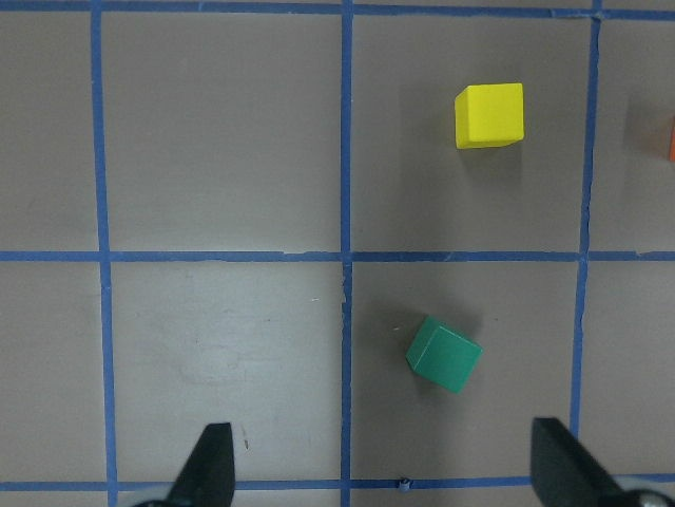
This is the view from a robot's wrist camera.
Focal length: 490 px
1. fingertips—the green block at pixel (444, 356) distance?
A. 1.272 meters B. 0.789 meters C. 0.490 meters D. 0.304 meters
D
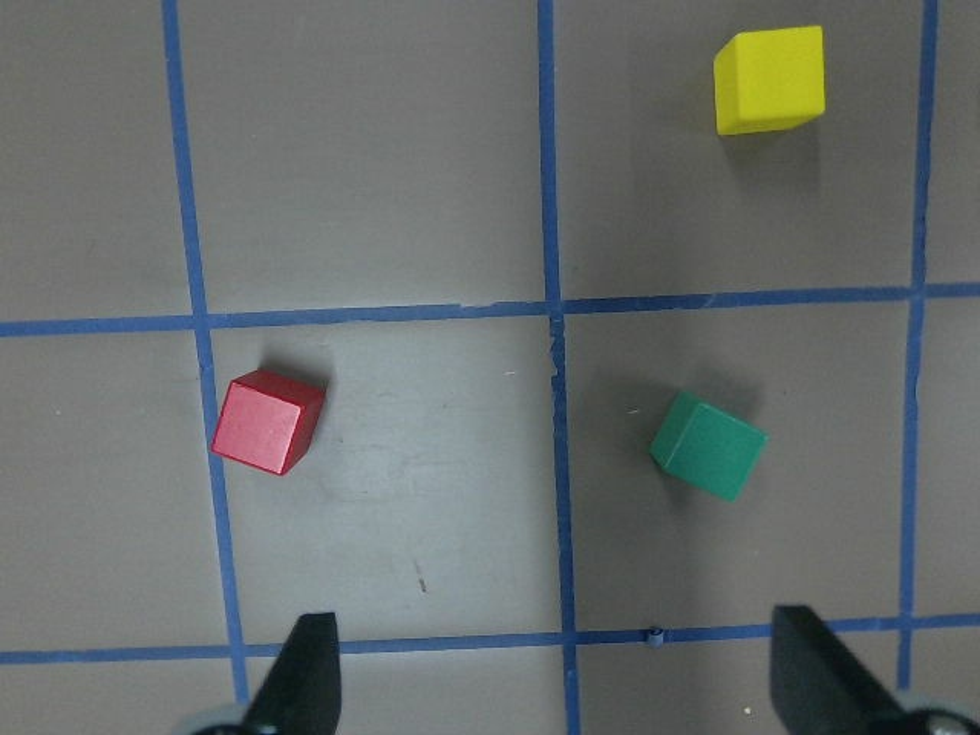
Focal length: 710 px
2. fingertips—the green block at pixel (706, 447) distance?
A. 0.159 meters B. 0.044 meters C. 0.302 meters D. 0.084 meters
C
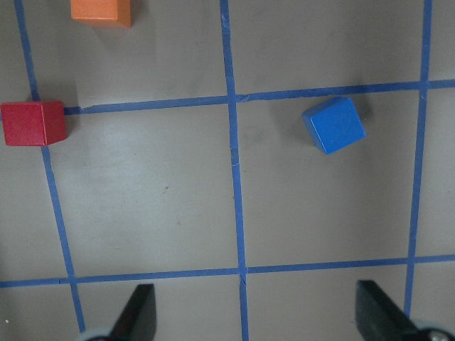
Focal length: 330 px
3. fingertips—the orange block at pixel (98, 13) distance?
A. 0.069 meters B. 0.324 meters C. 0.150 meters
B
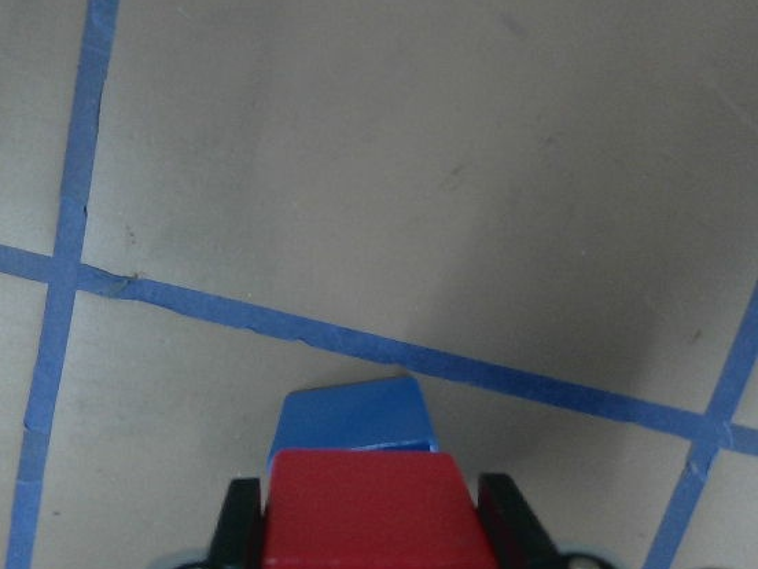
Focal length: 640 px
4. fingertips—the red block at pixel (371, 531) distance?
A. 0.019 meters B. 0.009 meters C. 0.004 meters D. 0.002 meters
A
